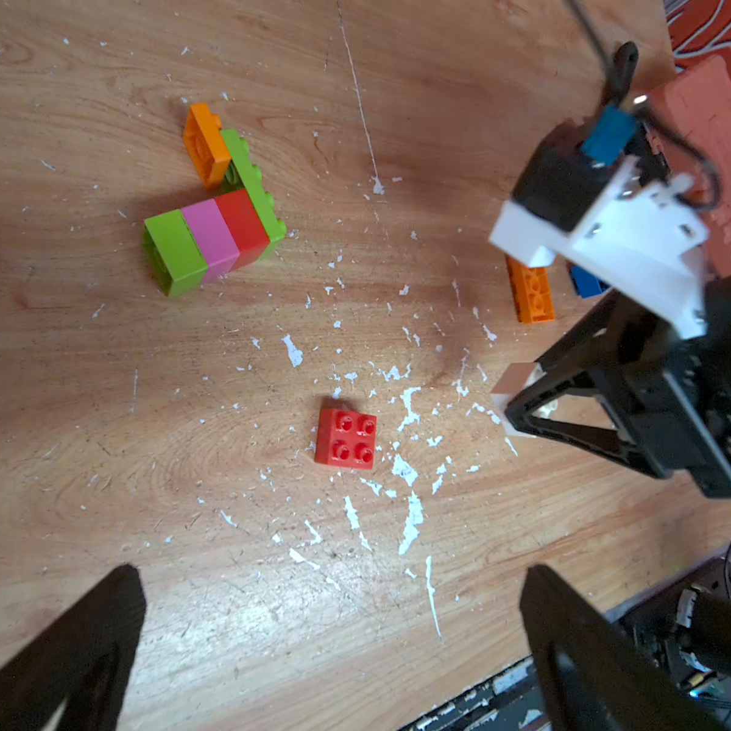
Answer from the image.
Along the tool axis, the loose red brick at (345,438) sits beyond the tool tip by 13.8cm.
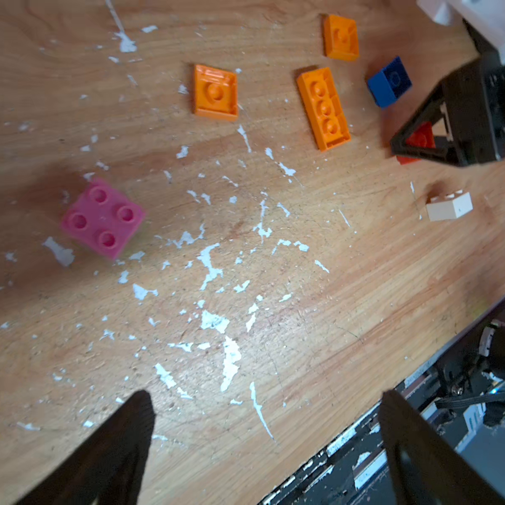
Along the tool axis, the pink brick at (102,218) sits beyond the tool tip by 8.2cm.
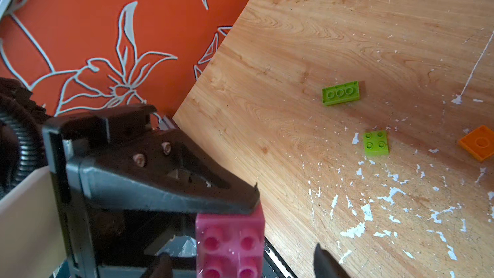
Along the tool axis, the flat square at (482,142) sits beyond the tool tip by 19.1cm.
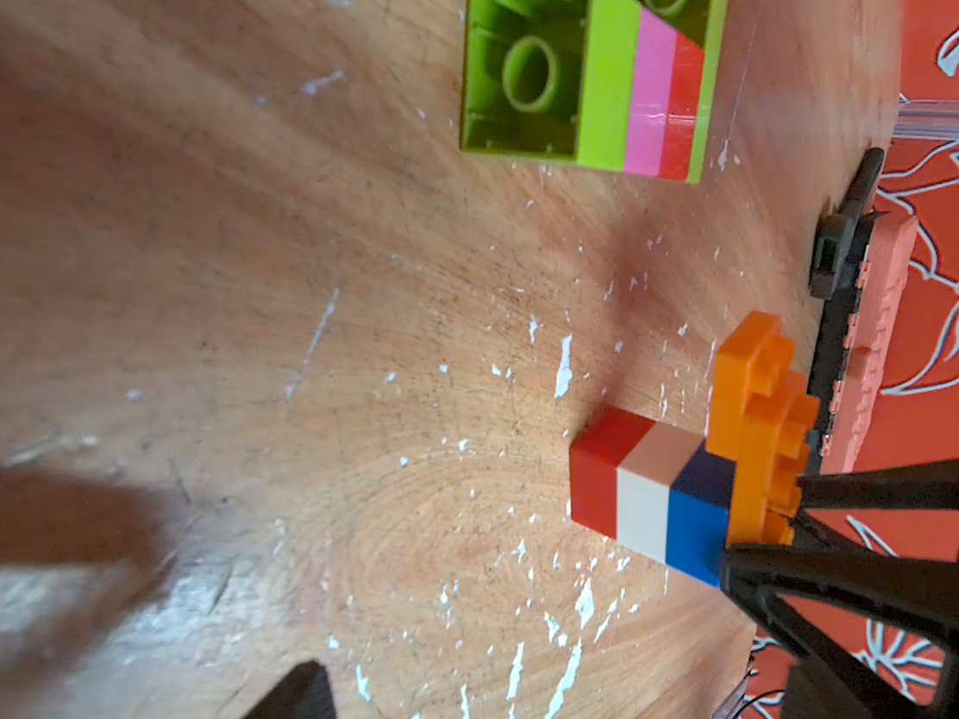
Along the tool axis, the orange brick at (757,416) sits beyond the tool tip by 7.3cm.
